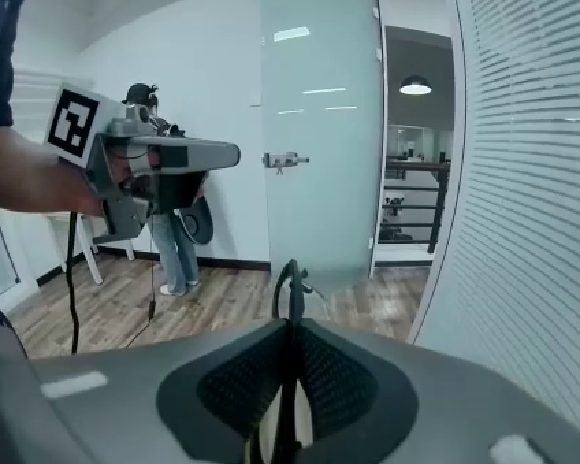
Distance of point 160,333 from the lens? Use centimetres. 119.9 cm.
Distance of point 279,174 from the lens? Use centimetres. 101.3 cm.
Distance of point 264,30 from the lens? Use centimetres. 71.8 cm.
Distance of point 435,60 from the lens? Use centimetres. 233.2 cm.
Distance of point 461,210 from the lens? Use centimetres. 52.4 cm.
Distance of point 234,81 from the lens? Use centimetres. 136.0 cm.
